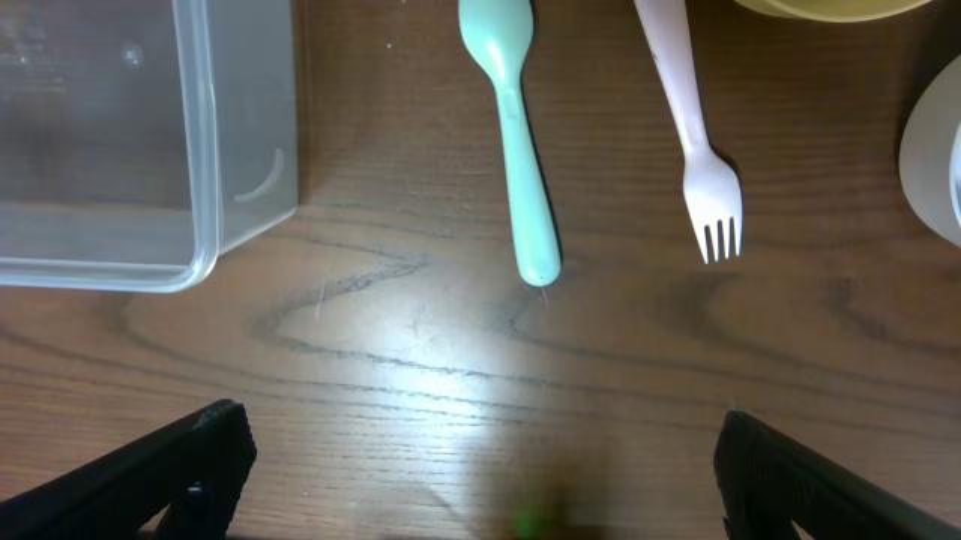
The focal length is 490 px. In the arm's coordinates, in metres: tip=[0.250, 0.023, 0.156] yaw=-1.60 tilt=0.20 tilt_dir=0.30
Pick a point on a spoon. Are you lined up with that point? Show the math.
Spoon: pixel (535, 248)
Spot straight below the gripper: (499, 259)
Error right in the picture: about 0.018 m
Error up in the picture: about 0.008 m
Picture right, in the arm's axes = (cos(yaw), sin(yaw)) = (cos(-1.60), sin(-1.60)) = (-0.029, -1.000)
Picture up, in the arm's axes = (-sin(yaw), cos(yaw)) = (1.000, -0.029)
Move = error right * picture right + error up * picture up = 0.018 * (-0.029, -1.000) + 0.008 * (1.000, -0.029) = (0.007, -0.018) m
Target = tip + move = (0.250, 0.023) + (0.007, -0.018) = (0.257, 0.005) m
Distance to move = sqrt(0.007^2 + (-0.018)^2) = 0.019 m
Lined up (within 0.02 m)? 0.019 < 0.02, so yes
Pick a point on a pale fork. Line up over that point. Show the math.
Pale fork: pixel (712, 186)
Spot straight below the gripper: (499, 259)
Error right in the picture: about 0.101 m
Error up in the picture: about 0.041 m
Picture right, in the arm's axes = (cos(yaw), sin(yaw)) = (cos(-1.60), sin(-1.60)) = (-0.029, -1.000)
Picture up, in the arm's axes = (-sin(yaw), cos(yaw)) = (1.000, -0.029)
Move = error right * picture right + error up * picture up = 0.101 * (-0.029, -1.000) + 0.041 * (1.000, -0.029) = (0.038, -0.102) m
Target = tip + move = (0.250, 0.023) + (0.038, -0.102) = (0.288, -0.079) m
Distance to move = sqrt(0.038^2 + (-0.102)^2) = 0.109 m
Already lined up (within 0.02 m)? 0.109 >= 0.02, so no
